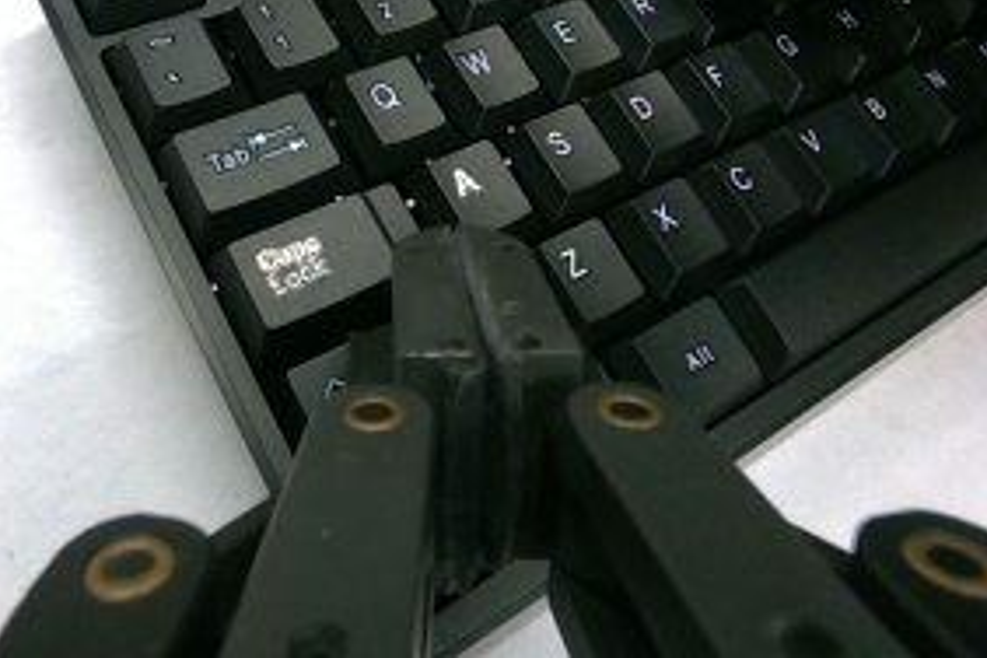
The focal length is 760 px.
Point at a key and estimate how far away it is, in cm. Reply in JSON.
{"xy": [250, 166], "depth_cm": 11.2}
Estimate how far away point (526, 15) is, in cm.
13.6
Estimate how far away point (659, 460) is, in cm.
6.1
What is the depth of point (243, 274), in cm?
10.6
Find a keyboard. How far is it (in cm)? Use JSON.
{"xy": [404, 36], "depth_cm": 12.9}
